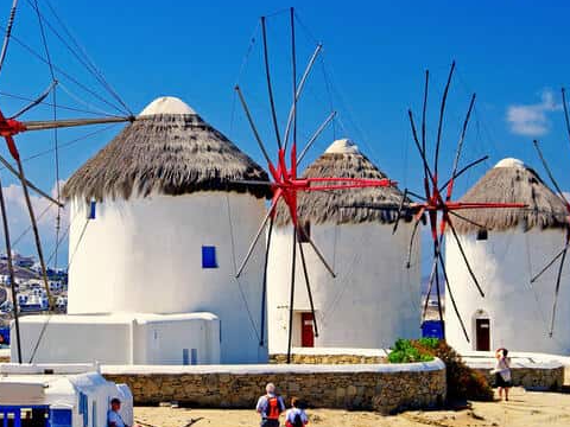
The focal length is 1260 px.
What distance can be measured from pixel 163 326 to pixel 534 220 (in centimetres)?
1561

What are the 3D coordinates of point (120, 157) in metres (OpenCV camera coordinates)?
(-4.06, -1.39, 30.86)

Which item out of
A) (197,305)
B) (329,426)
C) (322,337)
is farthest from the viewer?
(322,337)

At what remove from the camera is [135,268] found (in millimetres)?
29857

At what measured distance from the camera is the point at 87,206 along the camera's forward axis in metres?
30.8

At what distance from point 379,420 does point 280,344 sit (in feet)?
41.2

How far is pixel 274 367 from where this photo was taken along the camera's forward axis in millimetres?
25115

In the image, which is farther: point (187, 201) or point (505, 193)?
point (505, 193)

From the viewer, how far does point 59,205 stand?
79.2 ft

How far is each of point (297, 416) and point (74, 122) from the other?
7580 millimetres

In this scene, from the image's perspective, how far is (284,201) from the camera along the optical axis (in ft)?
102

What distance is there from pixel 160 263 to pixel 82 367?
8.60 meters

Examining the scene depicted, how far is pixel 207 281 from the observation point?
29896 millimetres

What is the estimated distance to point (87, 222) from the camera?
30.8 meters

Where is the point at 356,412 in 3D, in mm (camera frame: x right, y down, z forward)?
(1416, 3958, 25362)

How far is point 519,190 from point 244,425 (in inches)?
747

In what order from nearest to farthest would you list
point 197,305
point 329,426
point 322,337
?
point 329,426 → point 197,305 → point 322,337

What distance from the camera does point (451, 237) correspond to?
134 ft

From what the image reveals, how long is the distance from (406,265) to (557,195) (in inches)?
237

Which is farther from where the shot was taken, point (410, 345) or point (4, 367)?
point (410, 345)

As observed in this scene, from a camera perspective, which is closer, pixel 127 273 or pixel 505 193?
pixel 127 273

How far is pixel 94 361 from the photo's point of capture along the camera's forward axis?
1054 inches

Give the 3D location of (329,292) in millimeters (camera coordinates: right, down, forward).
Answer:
(1282, 2297, 36952)
